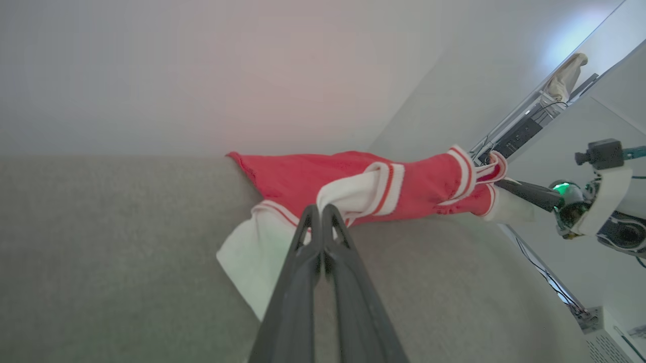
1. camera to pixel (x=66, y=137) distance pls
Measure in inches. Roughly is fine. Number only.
11
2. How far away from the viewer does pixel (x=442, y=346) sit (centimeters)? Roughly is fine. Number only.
25
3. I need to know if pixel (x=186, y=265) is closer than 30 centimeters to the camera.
yes
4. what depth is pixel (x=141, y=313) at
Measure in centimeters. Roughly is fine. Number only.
17
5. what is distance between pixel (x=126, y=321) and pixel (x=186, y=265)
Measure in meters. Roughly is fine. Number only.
0.05
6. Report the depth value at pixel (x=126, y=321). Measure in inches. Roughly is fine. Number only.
6
